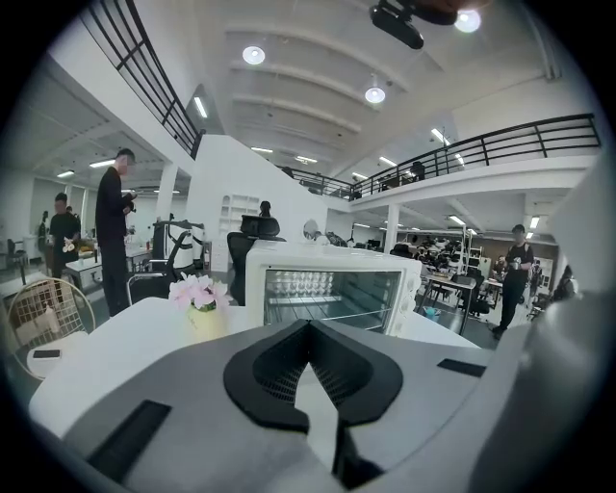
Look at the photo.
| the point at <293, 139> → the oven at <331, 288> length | 28.7 ft |
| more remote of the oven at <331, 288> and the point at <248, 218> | The point at <248, 218> |
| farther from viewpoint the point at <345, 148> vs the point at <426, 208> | The point at <345, 148> |
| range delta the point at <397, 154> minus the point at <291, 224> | 6.0 ft |
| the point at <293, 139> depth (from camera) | 22.3 ft |
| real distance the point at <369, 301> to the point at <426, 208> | 18.6 ft |
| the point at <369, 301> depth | 1.4 ft |
